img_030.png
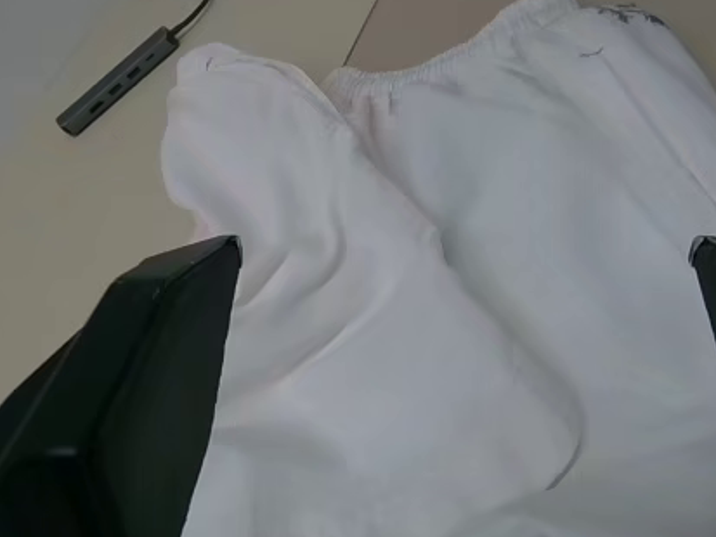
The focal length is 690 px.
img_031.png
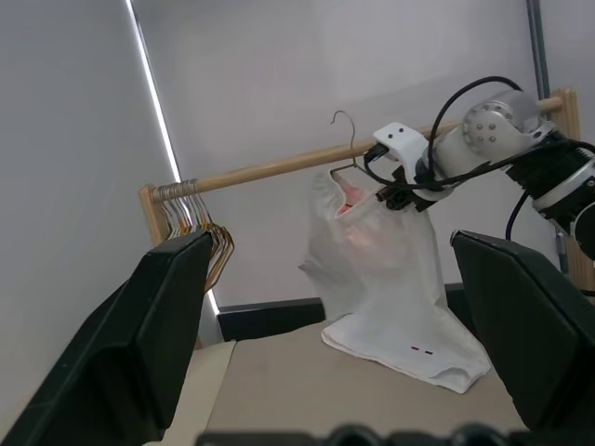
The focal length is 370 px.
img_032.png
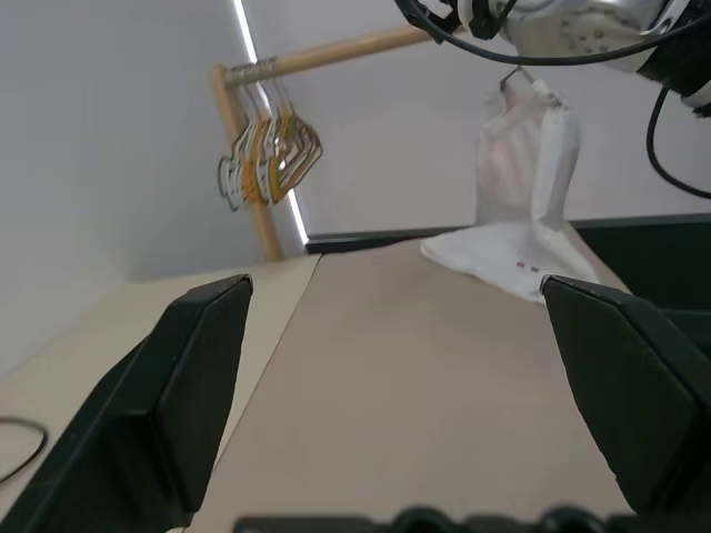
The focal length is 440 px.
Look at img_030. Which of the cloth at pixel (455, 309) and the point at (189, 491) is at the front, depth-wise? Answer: the point at (189, 491)
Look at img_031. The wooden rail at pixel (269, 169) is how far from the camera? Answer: 67.3 centimeters
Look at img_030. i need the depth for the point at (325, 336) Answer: 25.6 centimeters
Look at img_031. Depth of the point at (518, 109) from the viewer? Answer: 33.9 centimeters
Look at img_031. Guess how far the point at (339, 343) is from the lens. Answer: 60.5 centimeters
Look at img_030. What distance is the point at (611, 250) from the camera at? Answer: 21.1 centimeters
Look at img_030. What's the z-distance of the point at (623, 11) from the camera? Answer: 26.3 centimeters
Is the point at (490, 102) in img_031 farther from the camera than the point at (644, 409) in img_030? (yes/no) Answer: yes
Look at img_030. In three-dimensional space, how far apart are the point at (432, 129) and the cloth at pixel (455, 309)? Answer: 10.1 centimeters
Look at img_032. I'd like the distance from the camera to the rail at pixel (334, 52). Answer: 64.6 centimeters
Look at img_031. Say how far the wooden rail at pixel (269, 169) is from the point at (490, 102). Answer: 40.4 centimeters
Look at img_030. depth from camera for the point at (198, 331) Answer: 8.7 centimeters
